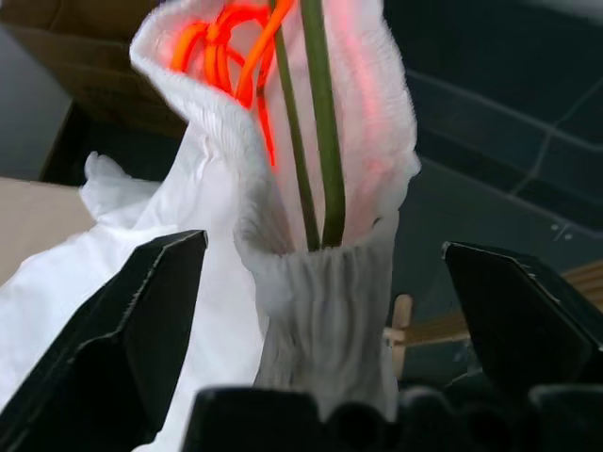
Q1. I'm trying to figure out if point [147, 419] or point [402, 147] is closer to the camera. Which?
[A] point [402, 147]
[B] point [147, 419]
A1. [B]

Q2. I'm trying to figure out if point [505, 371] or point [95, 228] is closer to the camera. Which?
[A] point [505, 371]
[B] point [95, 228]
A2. [A]

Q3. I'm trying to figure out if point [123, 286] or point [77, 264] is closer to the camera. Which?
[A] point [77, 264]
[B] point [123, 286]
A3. [B]

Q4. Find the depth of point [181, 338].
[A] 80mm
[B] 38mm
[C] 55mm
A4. [A]

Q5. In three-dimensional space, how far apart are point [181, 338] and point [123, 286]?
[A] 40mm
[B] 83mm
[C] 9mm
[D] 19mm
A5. [D]

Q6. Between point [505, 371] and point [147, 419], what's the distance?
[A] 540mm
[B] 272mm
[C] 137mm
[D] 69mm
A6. [D]

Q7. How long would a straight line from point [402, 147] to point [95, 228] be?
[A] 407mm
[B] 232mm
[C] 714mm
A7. [B]

